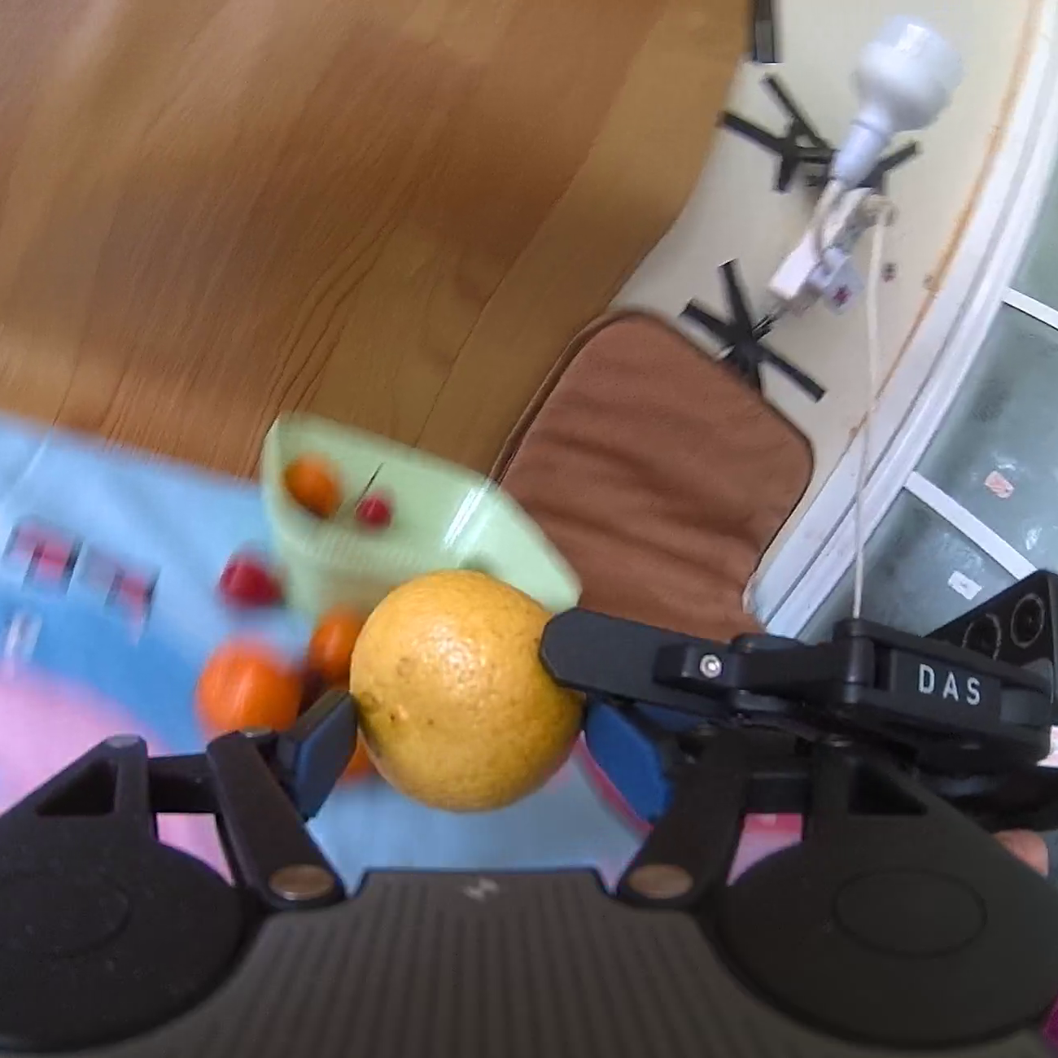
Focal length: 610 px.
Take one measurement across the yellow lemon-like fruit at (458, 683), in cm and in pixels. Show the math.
Physical size ≈ 5.8 cm
Opposite edges: (420, 578), (503, 806)
Apparent size = √((503 − 420)² + (806 − 578)²) = 243 px
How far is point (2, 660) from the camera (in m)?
0.168
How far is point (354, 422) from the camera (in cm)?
43.4
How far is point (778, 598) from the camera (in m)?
0.692
